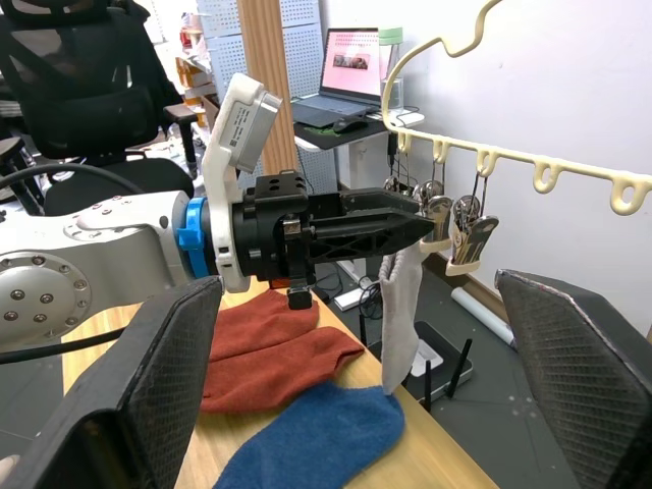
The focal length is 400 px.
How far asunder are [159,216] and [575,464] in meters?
0.204

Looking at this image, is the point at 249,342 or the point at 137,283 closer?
the point at 137,283

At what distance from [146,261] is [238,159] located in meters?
0.076

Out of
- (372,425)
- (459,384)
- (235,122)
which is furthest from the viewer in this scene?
(459,384)

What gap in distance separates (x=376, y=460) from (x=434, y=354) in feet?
2.506

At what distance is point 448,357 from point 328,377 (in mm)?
741

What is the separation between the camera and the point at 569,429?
75mm

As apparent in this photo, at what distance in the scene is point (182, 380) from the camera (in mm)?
76

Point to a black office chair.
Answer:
(72, 61)

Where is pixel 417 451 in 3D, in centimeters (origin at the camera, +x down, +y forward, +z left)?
(18.6, 35.0, -7.9)

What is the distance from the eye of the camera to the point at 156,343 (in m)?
0.068

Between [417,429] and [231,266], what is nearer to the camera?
[231,266]

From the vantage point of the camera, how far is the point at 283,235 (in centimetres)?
22.2

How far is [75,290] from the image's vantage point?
0.677 feet

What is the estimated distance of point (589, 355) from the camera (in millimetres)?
70

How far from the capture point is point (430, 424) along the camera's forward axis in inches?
14.67

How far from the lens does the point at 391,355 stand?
0.360 m

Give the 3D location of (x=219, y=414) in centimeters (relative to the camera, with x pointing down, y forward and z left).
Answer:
(17.0, 38.9, 10.6)
